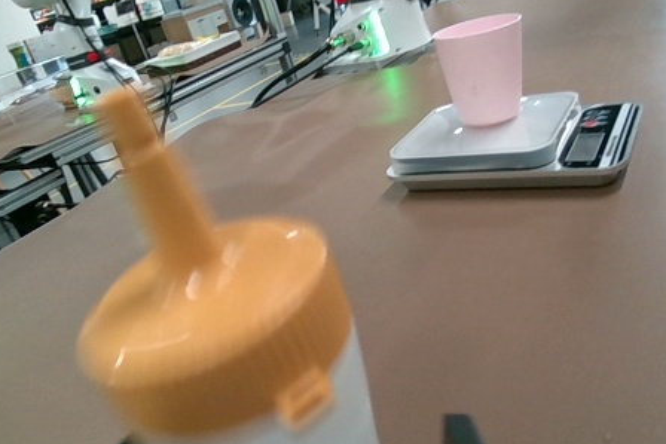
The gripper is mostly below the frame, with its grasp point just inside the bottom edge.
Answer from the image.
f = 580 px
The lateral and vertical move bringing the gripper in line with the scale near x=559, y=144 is 7.2 in to the right and 3.5 in up.
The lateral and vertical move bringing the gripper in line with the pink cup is 4.8 in to the right and 6.5 in up.
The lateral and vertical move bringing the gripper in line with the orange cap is 0.4 in to the left and 2.0 in up.
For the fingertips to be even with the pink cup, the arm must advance 12.8 in.
